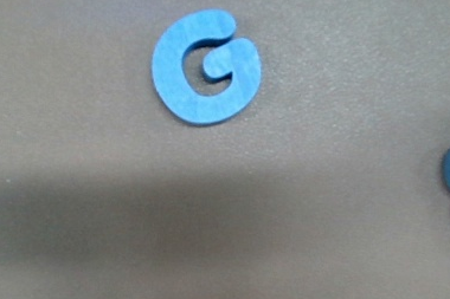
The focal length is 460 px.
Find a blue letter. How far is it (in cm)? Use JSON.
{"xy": [235, 60], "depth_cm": 13.2}
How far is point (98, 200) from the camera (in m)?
0.146
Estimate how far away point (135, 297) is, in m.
0.151
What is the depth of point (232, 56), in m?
0.132
